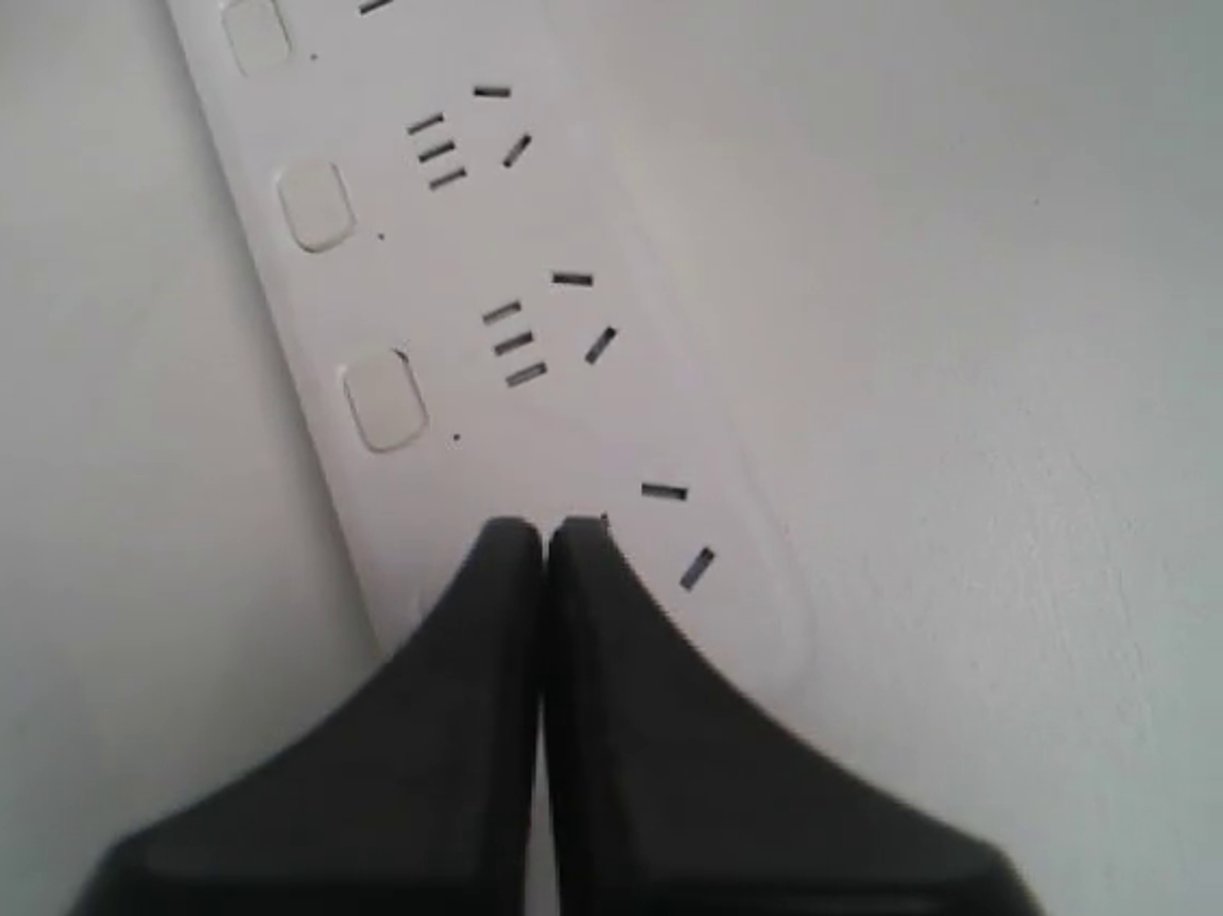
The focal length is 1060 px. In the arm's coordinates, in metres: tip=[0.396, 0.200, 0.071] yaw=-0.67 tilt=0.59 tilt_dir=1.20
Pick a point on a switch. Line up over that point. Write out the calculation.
Switch: at (381, 385)
Spot straight below the gripper: (615, 619)
Offset right in the image: about -0.041 m
Offset up in the image: about 0.042 m
Image right, in the arm's axes = (cos(yaw), sin(yaw)) = (cos(-0.67), sin(-0.67)) = (0.784, -0.621)
Image up, in the arm's axes = (-sin(yaw), cos(yaw)) = (0.621, 0.784)
Move = offset right * image right + offset up * image up = -0.041 * (0.784, -0.621) + 0.042 * (0.621, 0.784) = (-0.006, 0.058) m
New position = tip + move = (0.396, 0.200) + (-0.006, 0.058) = (0.390, 0.258) m
Length of the move = sqrt((-0.006)^2 + 0.058^2) = 0.058 m
Lined up to begin with (within 0.02 m)? 0.058 >= 0.02, so no
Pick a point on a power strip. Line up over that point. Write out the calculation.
Power strip: at (491, 364)
Spot straight below the gripper: (615, 619)
Offset right in the image: about -0.020 m
Offset up in the image: about 0.045 m
Image right, in the arm's axes = (cos(yaw), sin(yaw)) = (cos(-0.67), sin(-0.67)) = (0.784, -0.621)
Image up, in the arm's axes = (-sin(yaw), cos(yaw)) = (0.621, 0.784)
Move = offset right * image right + offset up * image up = -0.020 * (0.784, -0.621) + 0.045 * (0.621, 0.784) = (0.012, 0.048) m
New position = tip + move = (0.396, 0.200) + (0.012, 0.048) = (0.408, 0.248) m
Length of the move = sqrt(0.012^2 + 0.048^2) = 0.049 m
Lined up to begin with (within 0.02 m)? 0.049 >= 0.02, so no
